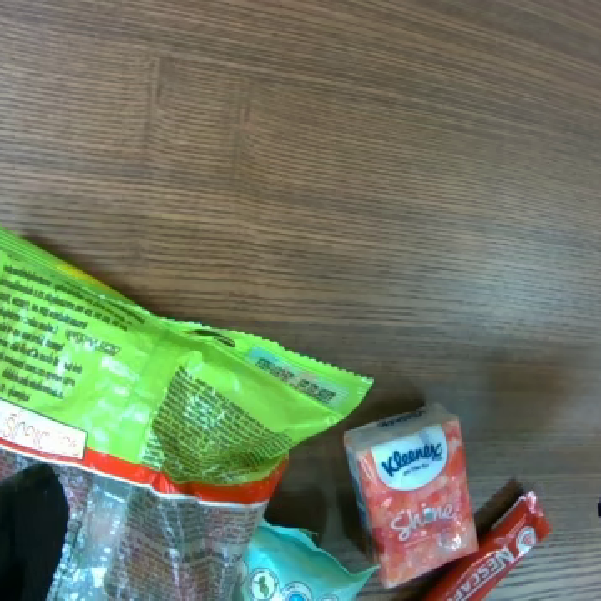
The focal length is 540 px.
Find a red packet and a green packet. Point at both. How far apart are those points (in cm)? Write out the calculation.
Red packet: pixel (404, 449), depth ≈ 24.3 cm
Green packet: pixel (162, 401), depth ≈ 18.5 cm
Difference in the image plane ≈ 9.5 cm
Depth difference = 24.3 − 18.5 = 5.8 cm
Distance = √(difference in the image plane² + depth difference²) = √(9.5² + 5.8²) = 11.1 cm
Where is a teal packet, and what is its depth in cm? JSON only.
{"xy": [292, 573], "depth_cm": 23.2}
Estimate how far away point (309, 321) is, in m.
0.250
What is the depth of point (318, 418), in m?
0.209
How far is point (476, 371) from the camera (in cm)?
28.8
